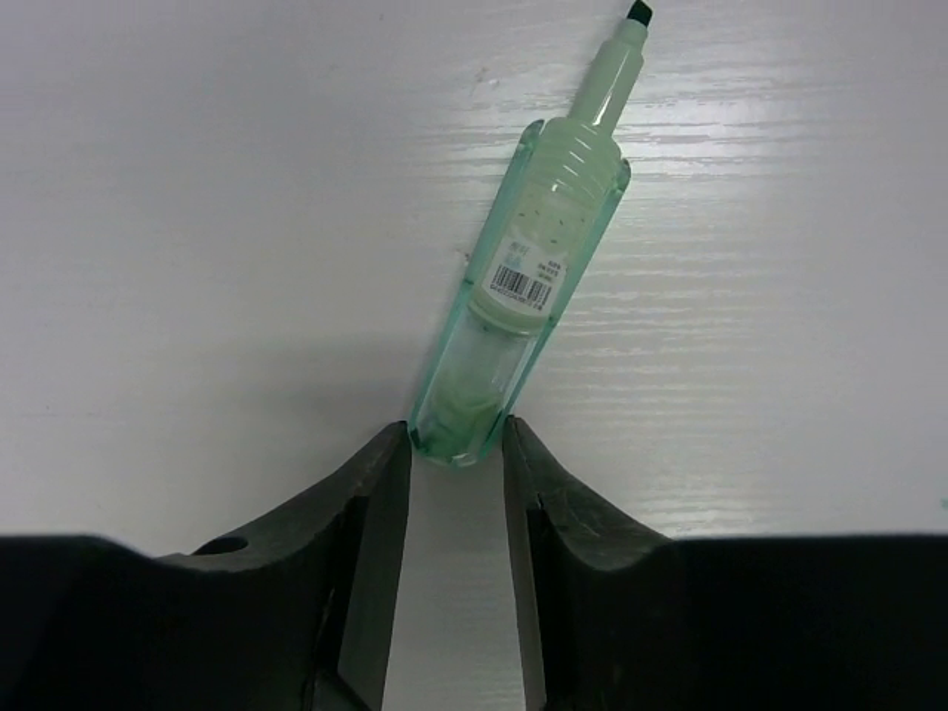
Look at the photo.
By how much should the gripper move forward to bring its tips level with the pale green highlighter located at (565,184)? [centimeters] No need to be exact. 3 centimeters
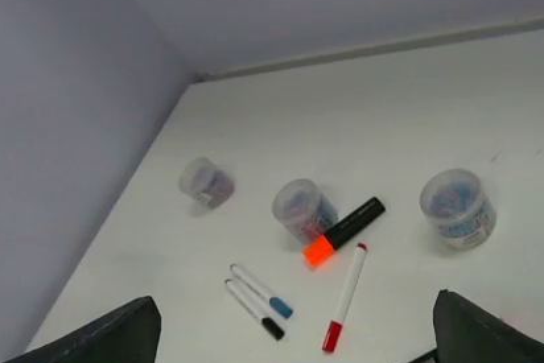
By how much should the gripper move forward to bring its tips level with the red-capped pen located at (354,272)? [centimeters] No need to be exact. 24 centimeters
